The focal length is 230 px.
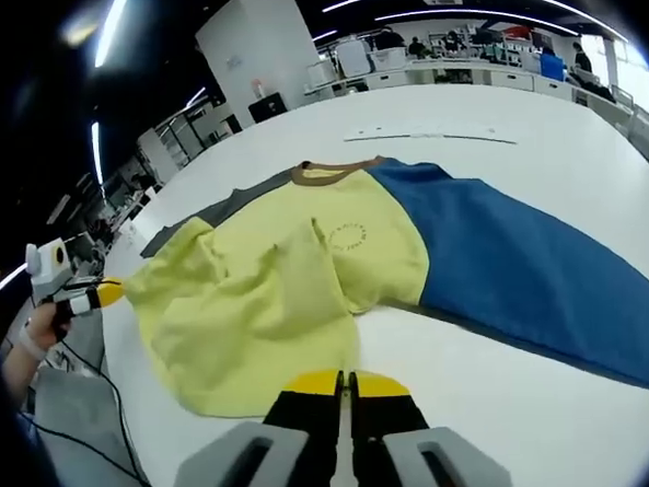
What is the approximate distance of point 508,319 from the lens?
9.8 cm

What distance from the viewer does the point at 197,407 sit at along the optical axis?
0.121 metres

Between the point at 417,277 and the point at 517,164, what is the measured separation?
21.2 centimetres

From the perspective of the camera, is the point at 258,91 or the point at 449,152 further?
the point at 258,91

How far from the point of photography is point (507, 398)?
0.232ft

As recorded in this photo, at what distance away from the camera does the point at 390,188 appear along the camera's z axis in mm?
218

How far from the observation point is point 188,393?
0.126m

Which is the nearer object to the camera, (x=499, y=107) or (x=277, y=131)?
(x=499, y=107)

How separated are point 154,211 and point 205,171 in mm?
300

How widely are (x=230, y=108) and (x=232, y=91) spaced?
0.289m

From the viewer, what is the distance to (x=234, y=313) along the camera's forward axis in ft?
0.501

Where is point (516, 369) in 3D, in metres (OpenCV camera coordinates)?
(0.104, 0.067, 0.079)

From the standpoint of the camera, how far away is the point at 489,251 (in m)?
0.134

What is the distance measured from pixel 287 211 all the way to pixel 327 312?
15.7 centimetres

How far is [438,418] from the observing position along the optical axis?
8.1cm

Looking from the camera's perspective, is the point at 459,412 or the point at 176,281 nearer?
the point at 459,412

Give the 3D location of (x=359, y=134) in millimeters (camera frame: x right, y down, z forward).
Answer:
(61, -202, 387)

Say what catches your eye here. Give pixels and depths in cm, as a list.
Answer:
- blue sleeve (528,277): 10.8 cm
